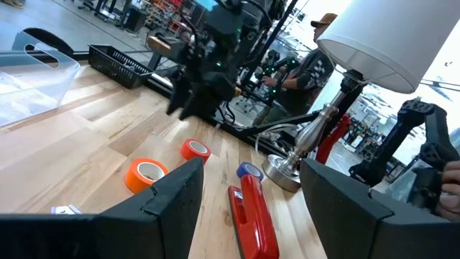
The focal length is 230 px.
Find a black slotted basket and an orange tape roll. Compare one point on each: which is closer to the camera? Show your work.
Black slotted basket: pixel (108, 60), depth: about 60.6 cm
Orange tape roll: pixel (147, 170), depth: about 36.4 cm
Compare the depths: 36.4 < 60.6
Closer: orange tape roll
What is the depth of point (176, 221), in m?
0.070
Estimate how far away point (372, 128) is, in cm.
422.2
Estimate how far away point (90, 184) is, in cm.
30.8
